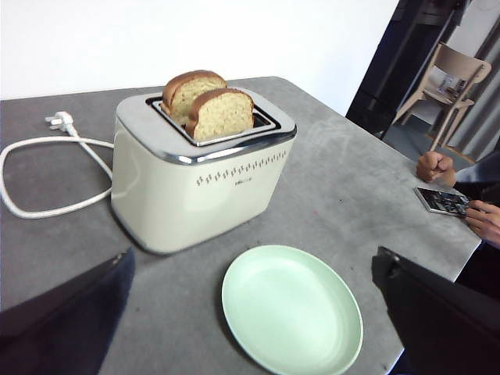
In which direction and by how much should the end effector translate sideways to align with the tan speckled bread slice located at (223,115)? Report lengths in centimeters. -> left: 4.2
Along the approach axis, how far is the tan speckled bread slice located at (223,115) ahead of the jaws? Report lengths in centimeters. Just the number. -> 34.9
